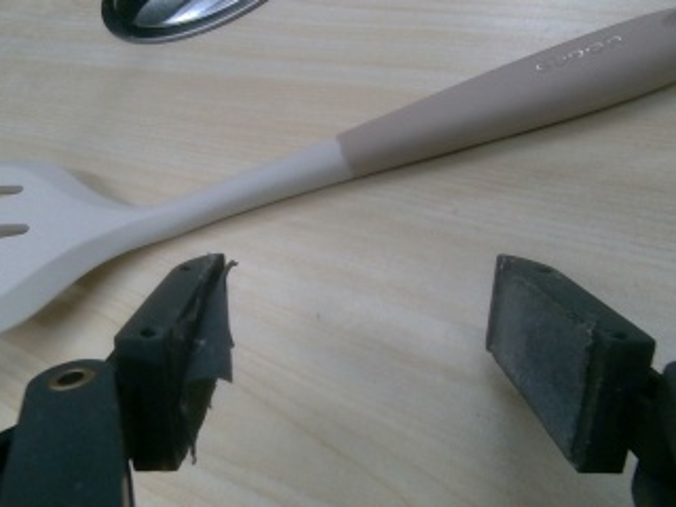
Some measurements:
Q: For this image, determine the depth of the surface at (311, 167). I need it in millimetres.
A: around 154 millimetres
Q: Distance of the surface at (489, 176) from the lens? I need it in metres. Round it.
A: around 0.15 metres
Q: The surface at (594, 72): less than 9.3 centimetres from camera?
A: no
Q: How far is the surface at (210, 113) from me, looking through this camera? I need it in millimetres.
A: around 197 millimetres
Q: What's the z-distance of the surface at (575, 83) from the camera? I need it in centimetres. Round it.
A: around 14 centimetres
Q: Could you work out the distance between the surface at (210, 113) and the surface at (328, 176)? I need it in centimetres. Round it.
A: around 8 centimetres
